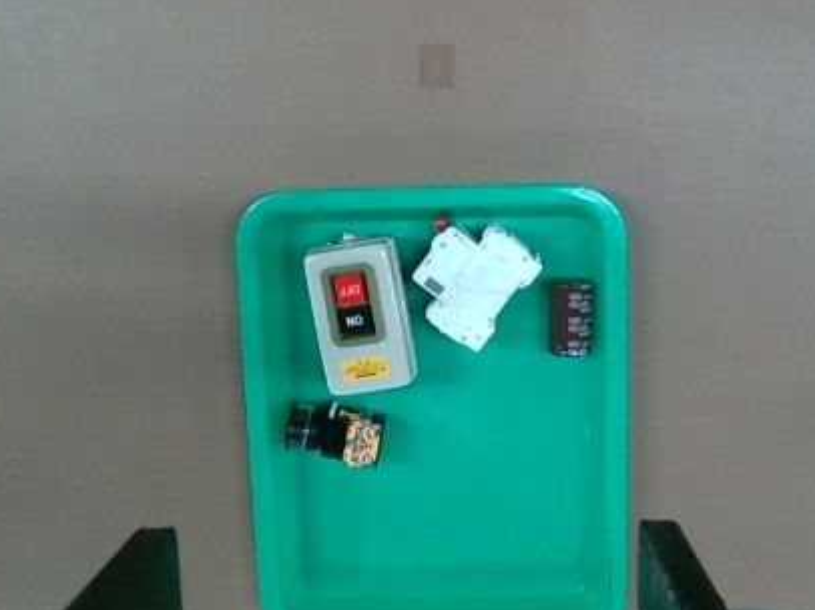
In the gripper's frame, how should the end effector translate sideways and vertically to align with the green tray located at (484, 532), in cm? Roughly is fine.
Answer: Right 3 centimetres, down 18 centimetres.
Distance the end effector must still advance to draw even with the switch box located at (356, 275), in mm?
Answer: ~339 millimetres.
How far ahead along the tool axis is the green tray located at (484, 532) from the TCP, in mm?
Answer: ~393 millimetres.
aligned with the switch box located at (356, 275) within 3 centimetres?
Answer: Nope.
